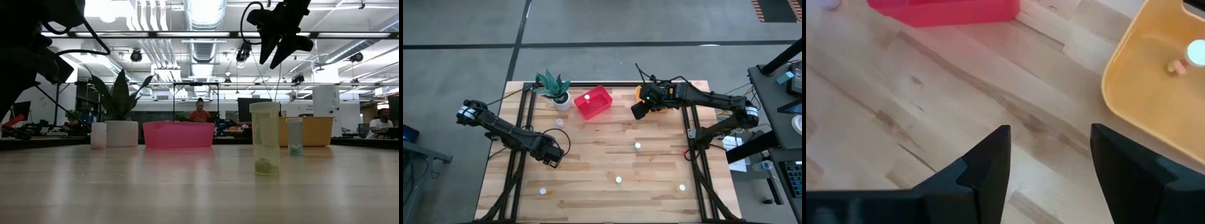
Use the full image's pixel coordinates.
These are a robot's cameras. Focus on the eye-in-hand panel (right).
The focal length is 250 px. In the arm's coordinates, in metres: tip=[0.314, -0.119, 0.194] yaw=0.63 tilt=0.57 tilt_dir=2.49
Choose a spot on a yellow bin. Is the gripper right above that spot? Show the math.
Yellow bin: at (1133, 90)
Going straight down, the gripper lands at: (1070, 140)
Offset right in the image ≈ 0.078 m
Offset up in the image ≈ 0.061 m
Image right, in the arm's axes = (cos(yaw), sin(yaw)) = (cos(0.63), sin(0.63)) = (0.808, 0.589)
Image up, in the arm's axes = (-sin(yaw), cos(yaw)) = (-0.589, 0.808)
Move = offset right * image right + offset up * image up = 0.078 * (0.808, 0.589) + 0.061 * (-0.589, 0.808) = (0.027, 0.095) m
Target = tip + move = (0.314, -0.119) + (0.027, 0.095) = (0.341, -0.024) m
Length of the move = sqrt(0.027^2 + 0.095^2) = 0.099 m
Lined up (within 0.02 m)? 0.099 >= 0.02, so no
